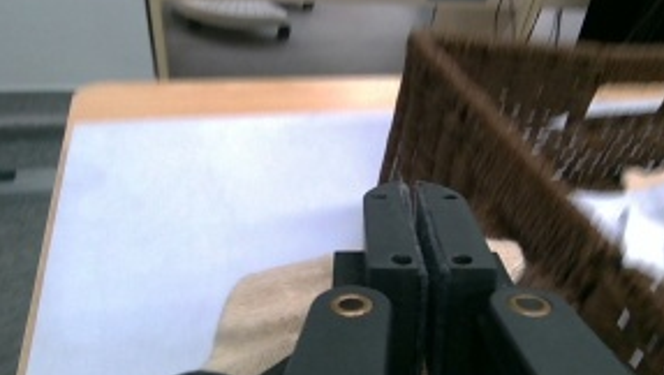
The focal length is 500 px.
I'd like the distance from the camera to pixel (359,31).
approximately 218 cm

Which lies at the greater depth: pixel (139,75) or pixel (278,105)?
pixel (139,75)

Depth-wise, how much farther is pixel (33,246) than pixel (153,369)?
approximately 84 cm

